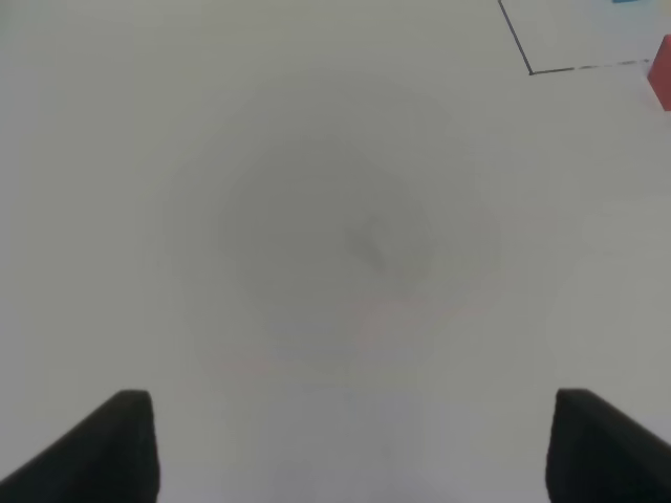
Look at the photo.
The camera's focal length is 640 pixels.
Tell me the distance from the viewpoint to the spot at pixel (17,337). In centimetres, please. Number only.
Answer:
39.5
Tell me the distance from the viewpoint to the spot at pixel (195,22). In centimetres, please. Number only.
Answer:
57.4
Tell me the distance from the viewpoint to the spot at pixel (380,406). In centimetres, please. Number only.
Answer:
36.2
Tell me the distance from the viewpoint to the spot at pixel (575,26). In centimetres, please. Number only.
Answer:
55.2
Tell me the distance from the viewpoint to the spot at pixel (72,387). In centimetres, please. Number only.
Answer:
37.5
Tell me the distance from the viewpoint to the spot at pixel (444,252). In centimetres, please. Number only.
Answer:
42.1
